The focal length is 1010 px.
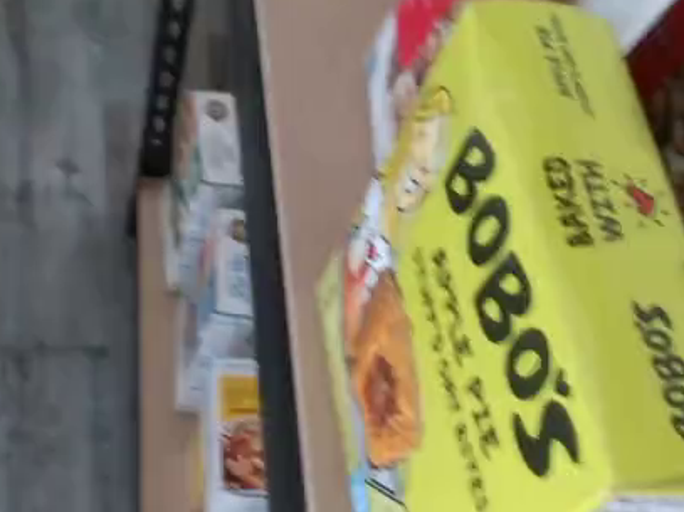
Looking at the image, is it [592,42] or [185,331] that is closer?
[592,42]

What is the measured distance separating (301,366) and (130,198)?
38.01 inches

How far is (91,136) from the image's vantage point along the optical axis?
4.515 feet

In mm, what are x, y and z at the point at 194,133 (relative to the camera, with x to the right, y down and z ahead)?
(-152, -125, 1059)

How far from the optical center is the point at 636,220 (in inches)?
10.13

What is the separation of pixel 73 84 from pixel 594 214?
1.270 m

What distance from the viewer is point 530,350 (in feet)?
0.807

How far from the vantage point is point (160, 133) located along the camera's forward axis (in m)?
1.205

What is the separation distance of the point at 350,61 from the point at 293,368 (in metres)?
0.175

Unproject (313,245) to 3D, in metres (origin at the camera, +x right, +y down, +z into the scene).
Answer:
(-0.012, -0.004, 0.428)

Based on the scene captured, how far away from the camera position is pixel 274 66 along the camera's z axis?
19.21 inches

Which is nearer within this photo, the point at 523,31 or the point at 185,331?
the point at 523,31

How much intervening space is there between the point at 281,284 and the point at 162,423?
669 millimetres

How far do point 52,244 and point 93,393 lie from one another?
0.216m

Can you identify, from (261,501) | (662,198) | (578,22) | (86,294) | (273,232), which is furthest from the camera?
(86,294)

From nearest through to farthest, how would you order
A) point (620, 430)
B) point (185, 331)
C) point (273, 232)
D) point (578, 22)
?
point (620, 430)
point (578, 22)
point (273, 232)
point (185, 331)

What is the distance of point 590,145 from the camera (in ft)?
0.889

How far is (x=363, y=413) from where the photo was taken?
0.343 meters

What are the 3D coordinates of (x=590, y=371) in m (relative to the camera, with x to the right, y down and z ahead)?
(0.056, 0.026, 0.227)

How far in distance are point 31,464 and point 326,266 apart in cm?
76.2

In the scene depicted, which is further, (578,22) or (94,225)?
(94,225)

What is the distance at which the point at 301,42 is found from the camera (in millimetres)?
502

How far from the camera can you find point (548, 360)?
0.239m
